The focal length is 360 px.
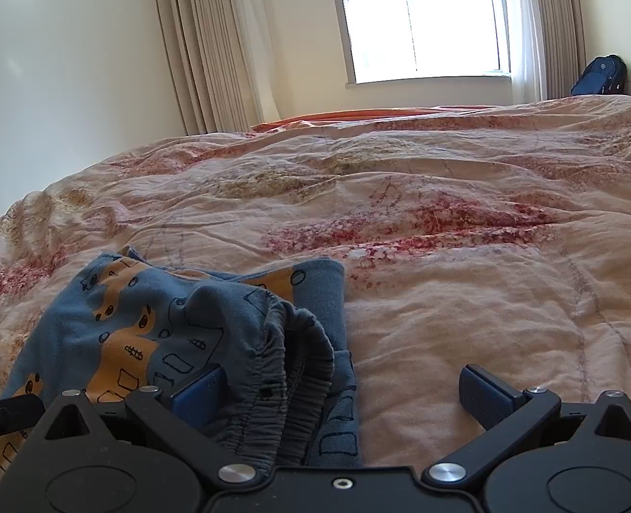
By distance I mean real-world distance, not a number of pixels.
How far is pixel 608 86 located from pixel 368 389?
243.3 centimetres

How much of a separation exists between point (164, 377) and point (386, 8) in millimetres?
3459

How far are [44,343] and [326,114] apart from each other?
4.673ft

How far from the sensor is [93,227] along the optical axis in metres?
0.426

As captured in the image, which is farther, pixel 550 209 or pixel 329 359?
pixel 550 209

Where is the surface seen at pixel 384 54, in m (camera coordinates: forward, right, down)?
(2.832, 0.582, -1.828)

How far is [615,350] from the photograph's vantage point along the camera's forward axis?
131 mm

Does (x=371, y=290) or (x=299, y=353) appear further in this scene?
(x=371, y=290)

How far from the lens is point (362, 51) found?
103.16 inches

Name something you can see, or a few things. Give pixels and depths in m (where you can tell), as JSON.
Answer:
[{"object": "blue backpack", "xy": [597, 77], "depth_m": 1.526}, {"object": "pants", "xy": [157, 327], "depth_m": 0.182}, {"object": "quilt", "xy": [482, 265], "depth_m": 0.205}, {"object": "window", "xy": [424, 15]}, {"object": "grey elastic waistband", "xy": [291, 375]}]

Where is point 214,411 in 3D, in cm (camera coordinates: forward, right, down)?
(12.1, -3.8, 5.6)

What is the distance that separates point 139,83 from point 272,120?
1042mm

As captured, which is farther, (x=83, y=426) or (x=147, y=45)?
(x=147, y=45)

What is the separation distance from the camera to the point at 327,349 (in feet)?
0.498

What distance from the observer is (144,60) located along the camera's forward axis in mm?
2111

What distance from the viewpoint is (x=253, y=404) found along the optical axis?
13.0cm

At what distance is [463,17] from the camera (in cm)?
256.2

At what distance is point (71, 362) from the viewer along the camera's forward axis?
0.565 feet
